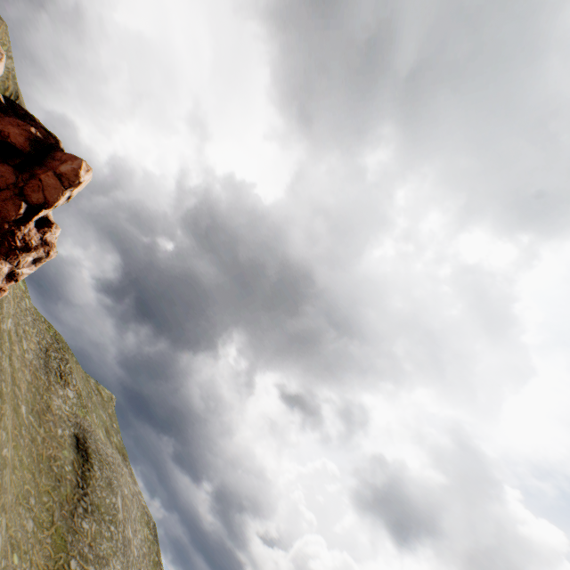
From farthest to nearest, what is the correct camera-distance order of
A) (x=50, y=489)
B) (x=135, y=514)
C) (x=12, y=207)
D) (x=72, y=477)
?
1. (x=135, y=514)
2. (x=72, y=477)
3. (x=50, y=489)
4. (x=12, y=207)

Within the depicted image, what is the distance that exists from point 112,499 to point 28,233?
27728mm

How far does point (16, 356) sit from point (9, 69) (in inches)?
902

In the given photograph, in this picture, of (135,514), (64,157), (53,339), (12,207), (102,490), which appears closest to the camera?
(12,207)

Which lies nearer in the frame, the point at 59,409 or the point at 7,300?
the point at 7,300

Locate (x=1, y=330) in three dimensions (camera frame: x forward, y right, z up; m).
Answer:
(18.06, -17.98, -2.91)

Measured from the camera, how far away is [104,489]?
96.7ft

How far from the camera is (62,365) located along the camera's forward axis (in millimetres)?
37656

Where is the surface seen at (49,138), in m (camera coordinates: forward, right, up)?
(20.80, -17.19, 10.69)

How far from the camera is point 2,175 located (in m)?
17.3

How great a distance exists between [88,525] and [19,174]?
28.1m

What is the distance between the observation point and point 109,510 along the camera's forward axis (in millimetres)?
28547

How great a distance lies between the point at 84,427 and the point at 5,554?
21457 mm

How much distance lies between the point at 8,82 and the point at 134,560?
47.4m

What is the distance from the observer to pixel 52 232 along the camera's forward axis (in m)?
21.4

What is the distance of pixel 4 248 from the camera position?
59.5 feet

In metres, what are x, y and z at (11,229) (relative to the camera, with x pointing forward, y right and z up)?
(18.58, -17.85, 3.63)

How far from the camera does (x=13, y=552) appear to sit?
1589cm

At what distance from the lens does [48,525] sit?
2075cm

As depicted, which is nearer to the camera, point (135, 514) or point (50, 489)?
point (50, 489)

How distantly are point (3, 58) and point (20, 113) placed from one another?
11.6 feet

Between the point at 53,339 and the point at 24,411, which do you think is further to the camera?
the point at 53,339

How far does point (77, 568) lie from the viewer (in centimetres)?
2056
